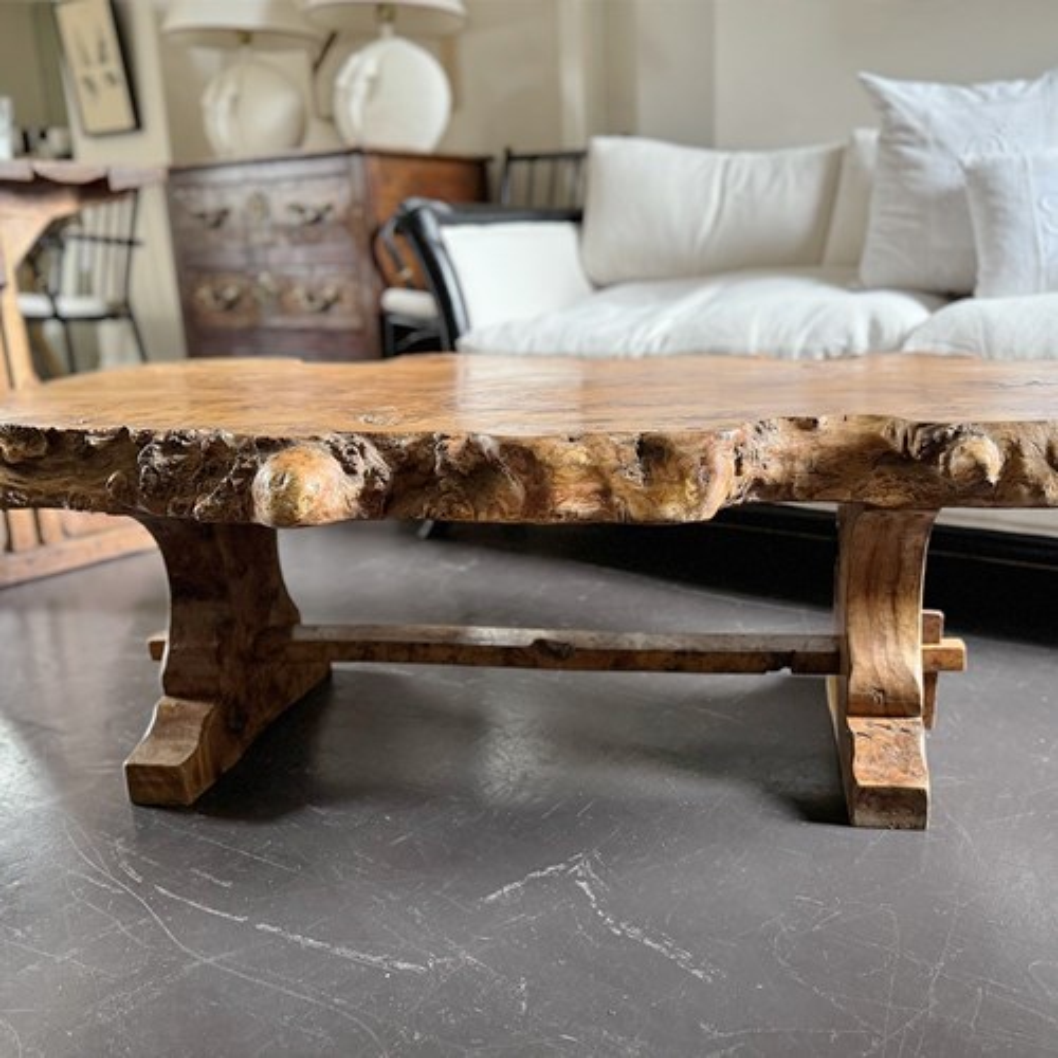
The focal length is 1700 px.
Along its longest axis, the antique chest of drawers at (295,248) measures 0.82 m.
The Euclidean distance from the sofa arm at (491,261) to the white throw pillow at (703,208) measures 0.53 m.
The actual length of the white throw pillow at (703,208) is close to 0.57 m.
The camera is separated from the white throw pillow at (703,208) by 3.89 m.
